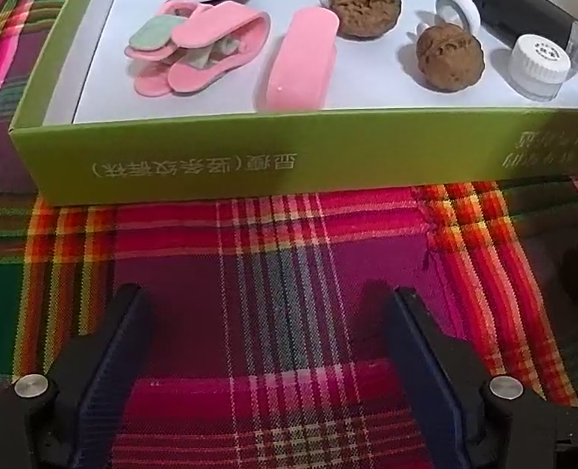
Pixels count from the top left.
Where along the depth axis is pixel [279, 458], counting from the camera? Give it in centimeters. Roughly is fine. Close to 11 cm.
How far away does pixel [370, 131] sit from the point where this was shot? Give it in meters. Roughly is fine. Around 0.12 m.
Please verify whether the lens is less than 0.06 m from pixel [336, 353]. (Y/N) N
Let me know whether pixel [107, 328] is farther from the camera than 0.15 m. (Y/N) N
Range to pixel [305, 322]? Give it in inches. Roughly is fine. It's about 5 in away.
